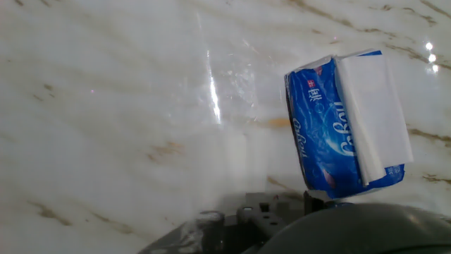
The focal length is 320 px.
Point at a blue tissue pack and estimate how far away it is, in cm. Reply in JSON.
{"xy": [320, 126], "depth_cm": 33.3}
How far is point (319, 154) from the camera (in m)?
0.331
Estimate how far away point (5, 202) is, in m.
0.361
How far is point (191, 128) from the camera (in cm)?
37.0
